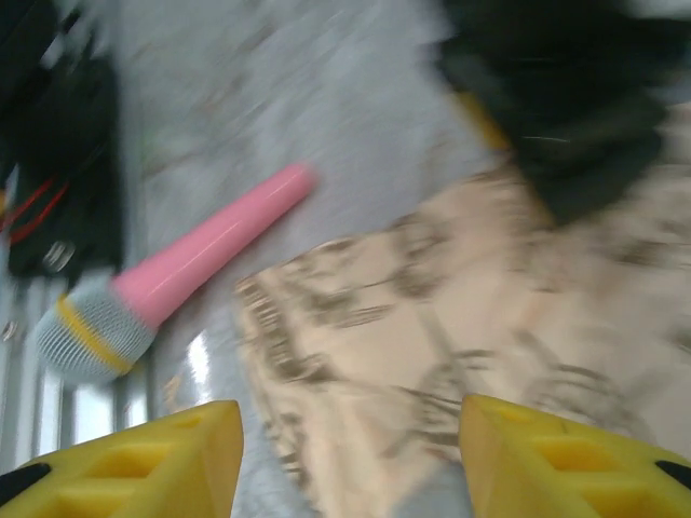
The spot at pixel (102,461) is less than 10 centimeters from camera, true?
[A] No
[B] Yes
[B]
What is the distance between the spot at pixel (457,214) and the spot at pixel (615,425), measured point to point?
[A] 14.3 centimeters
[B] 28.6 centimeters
[A]
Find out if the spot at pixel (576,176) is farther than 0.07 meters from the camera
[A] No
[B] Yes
[B]
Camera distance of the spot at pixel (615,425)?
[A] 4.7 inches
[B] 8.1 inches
[B]
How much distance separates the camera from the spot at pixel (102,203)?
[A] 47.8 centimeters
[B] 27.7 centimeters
[B]
